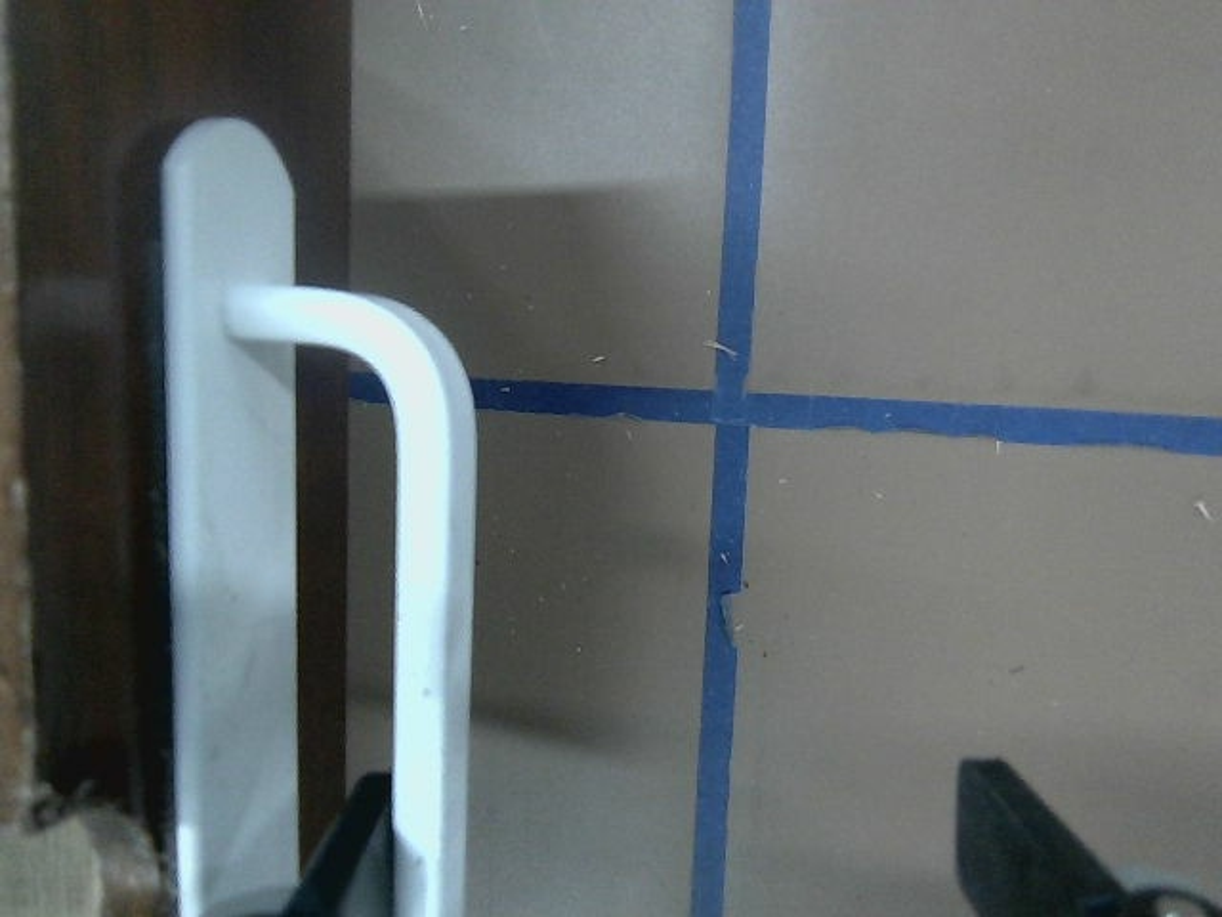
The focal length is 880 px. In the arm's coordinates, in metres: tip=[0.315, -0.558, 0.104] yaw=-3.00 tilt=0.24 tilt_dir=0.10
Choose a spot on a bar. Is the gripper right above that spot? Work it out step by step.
Bar: pixel (436, 574)
Going straight down, the gripper lands at: (741, 625)
Offset right in the picture ≈ -0.029 m
Offset up in the picture ≈ 0.047 m
Picture right, in the arm's axes = (cos(yaw), sin(yaw)) = (cos(-3.00), sin(-3.00)) = (-0.990, -0.141)
Picture up, in the arm's axes = (-sin(yaw), cos(yaw)) = (0.141, -0.990)
Move = offset right × picture right + offset up × picture up = -0.029 × (-0.990, -0.141) + 0.047 × (0.141, -0.990) = (0.035, -0.042) m
Target = tip + move = (0.315, -0.558) + (0.035, -0.042) = (0.350, -0.600) m
Distance to move = √(0.035² + (-0.042)²) = 0.055 m
Lined up (within 0.02 m)? 0.055 ≥ 0.02, so no
